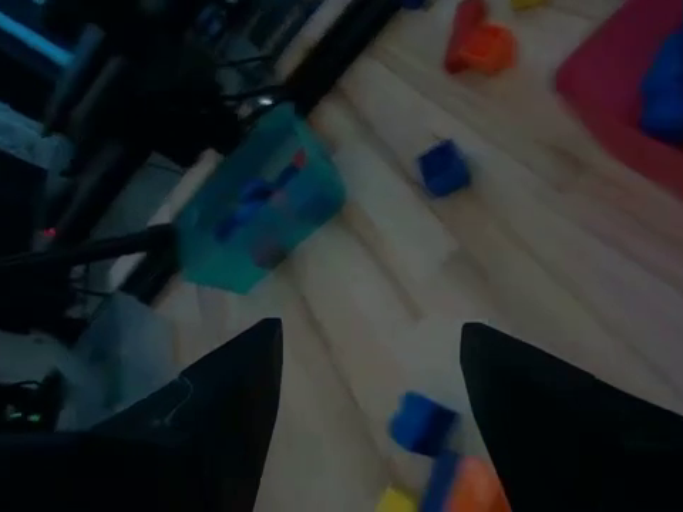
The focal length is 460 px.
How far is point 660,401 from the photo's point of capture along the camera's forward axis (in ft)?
0.752

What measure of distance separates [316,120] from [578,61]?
1.106 feet

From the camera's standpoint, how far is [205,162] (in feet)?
2.353

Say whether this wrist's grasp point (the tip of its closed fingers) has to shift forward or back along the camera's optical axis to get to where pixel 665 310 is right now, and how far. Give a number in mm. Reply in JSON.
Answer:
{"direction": "forward", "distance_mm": 135}

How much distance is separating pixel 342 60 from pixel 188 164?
0.493m

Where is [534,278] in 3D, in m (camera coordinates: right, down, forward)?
(0.123, 0.014, 0.299)

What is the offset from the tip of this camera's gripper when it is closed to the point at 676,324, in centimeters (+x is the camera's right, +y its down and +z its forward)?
(16.3, 1.6, 12.9)

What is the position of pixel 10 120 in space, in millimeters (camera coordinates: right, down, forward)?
(-3009, -1237, 4123)

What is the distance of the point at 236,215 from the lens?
0.534m

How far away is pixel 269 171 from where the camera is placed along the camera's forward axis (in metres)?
0.537

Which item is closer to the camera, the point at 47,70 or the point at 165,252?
the point at 165,252

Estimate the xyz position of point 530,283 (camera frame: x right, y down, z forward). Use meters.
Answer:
(0.121, 0.018, 0.299)

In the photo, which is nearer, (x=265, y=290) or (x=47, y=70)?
(x=265, y=290)

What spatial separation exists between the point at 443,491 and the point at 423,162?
238mm

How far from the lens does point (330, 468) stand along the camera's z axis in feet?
1.112

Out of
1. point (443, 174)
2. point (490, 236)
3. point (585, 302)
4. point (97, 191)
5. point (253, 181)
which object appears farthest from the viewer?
point (97, 191)

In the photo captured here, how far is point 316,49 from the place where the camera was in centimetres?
58.8

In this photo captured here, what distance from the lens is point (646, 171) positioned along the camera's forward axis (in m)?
0.265

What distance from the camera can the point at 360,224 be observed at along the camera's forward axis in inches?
16.86

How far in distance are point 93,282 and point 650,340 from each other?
2.580 feet

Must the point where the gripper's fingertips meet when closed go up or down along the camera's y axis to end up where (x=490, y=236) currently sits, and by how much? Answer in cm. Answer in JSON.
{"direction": "up", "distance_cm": 3.3}

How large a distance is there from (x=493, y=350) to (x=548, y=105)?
314mm

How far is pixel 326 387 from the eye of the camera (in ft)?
1.229

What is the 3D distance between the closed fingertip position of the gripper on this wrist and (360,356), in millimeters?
262

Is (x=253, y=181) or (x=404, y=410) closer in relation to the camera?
(x=404, y=410)

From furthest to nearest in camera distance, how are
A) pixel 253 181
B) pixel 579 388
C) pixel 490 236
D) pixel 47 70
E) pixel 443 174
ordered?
1. pixel 47 70
2. pixel 253 181
3. pixel 443 174
4. pixel 490 236
5. pixel 579 388

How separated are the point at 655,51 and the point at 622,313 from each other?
15.5cm
